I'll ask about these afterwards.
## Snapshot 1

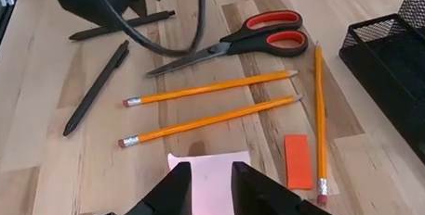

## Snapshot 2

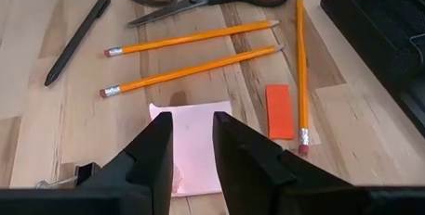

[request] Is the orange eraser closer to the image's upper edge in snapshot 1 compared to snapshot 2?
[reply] No.
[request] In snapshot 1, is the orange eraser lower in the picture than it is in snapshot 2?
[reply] Yes.
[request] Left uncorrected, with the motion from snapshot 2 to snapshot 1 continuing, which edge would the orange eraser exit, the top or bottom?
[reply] Bottom.
